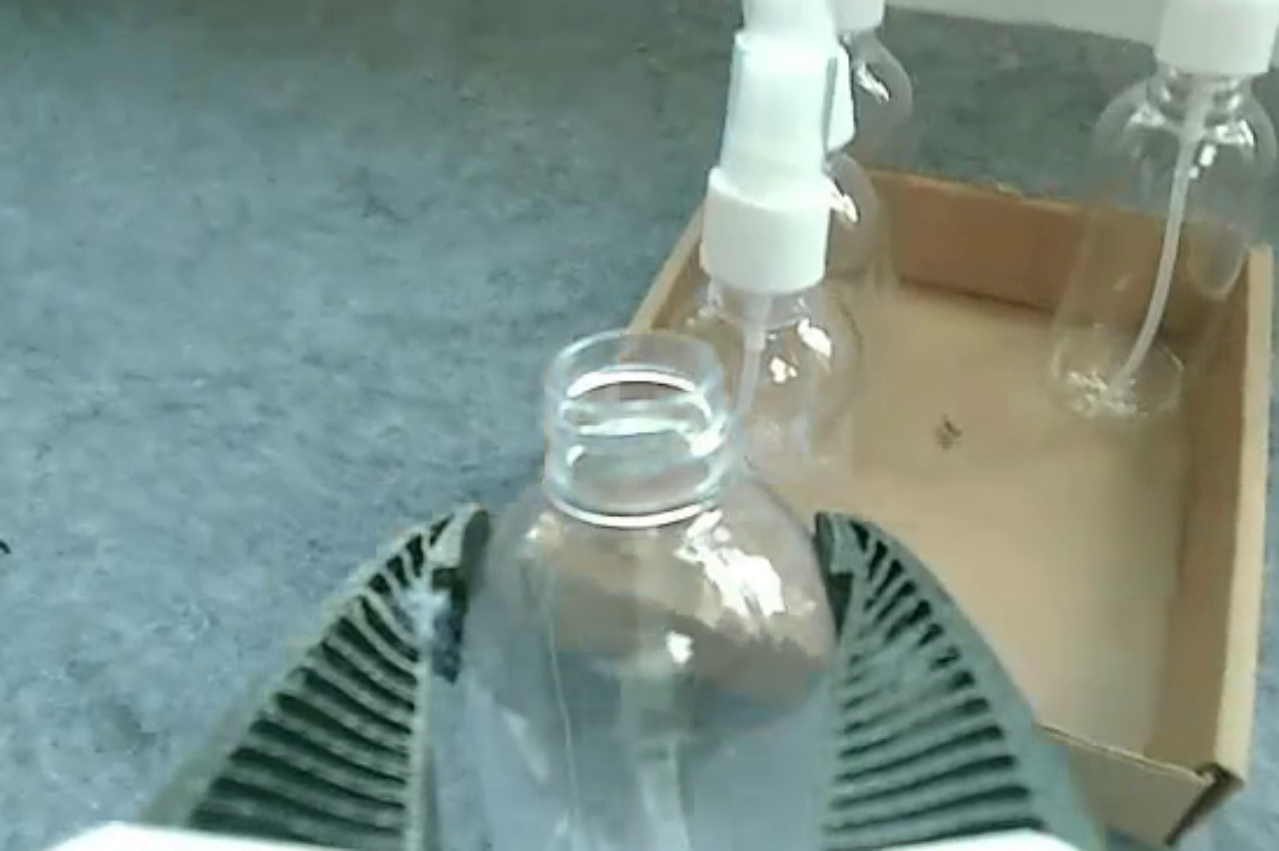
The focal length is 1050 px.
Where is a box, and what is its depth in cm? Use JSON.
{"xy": [1102, 550], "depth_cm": 27.2}
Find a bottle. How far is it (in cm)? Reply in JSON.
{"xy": [1184, 141], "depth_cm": 24.2}
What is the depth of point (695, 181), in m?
0.388
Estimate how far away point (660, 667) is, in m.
0.107
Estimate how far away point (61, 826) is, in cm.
24.3
